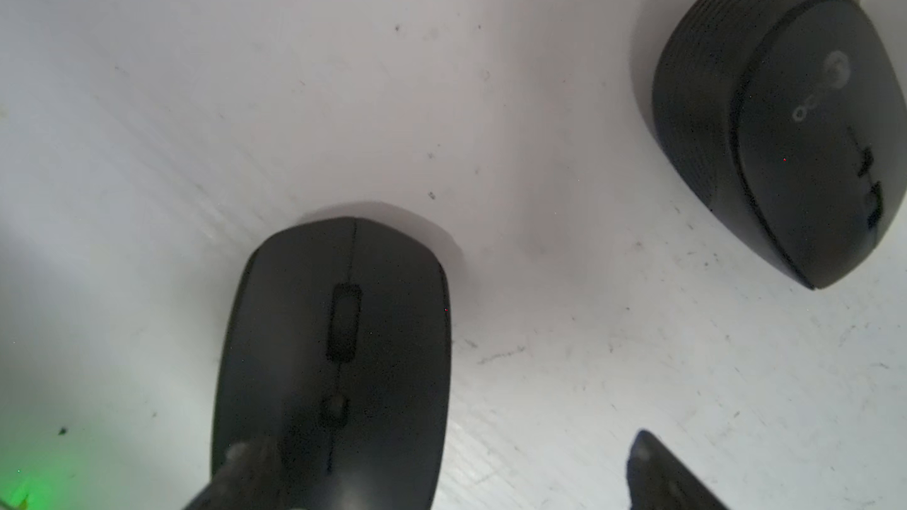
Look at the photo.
How far laterally do the gripper fingers have to travel to be aligned with the black mouse @ (337, 356)? I need it in centimetres. -> left by 2.7 cm
What's the remaining forward stroke to the black mouse @ (337, 356)? I need it in centimetres. -> 1.4 cm
From the gripper's perspective, how far above or below its aim is the black mouse @ (337, 356)? I need it in centimetres. -> up by 1.2 cm
